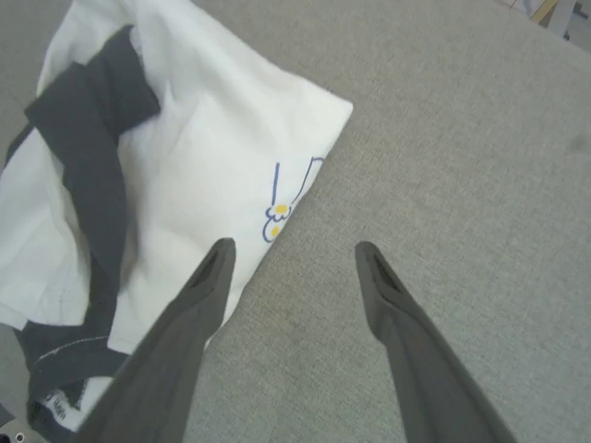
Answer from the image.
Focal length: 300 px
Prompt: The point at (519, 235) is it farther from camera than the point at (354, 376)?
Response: Yes.

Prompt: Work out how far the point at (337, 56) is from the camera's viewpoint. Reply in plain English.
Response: That's 22.6 cm.

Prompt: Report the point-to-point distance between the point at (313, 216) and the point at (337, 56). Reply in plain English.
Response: 12.5 cm

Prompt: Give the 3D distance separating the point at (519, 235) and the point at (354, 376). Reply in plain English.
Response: Just about 14.1 cm.

